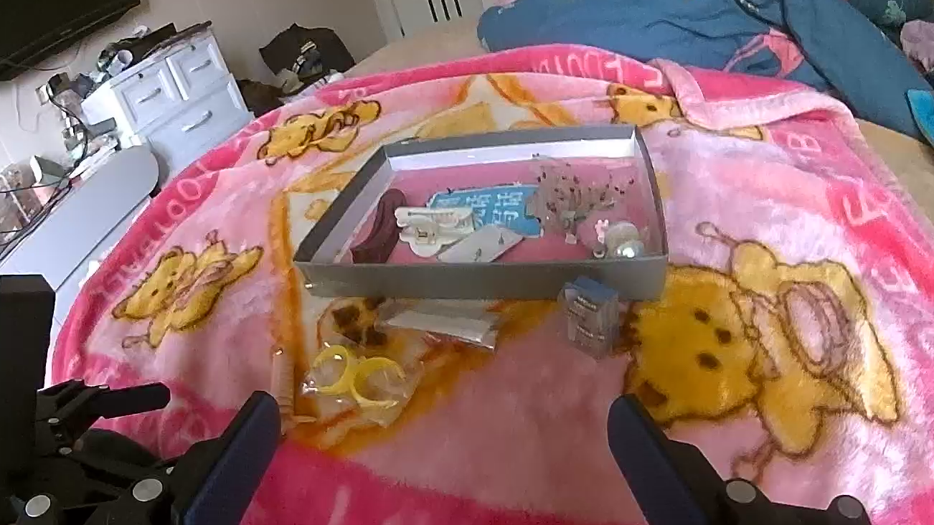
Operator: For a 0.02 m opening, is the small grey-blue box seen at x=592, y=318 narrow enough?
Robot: No
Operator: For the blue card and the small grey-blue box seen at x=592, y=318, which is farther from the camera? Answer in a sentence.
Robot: Checking the blue card against the small grey-blue box seen at x=592, y=318, the farther from the camera turns out to be the blue card.
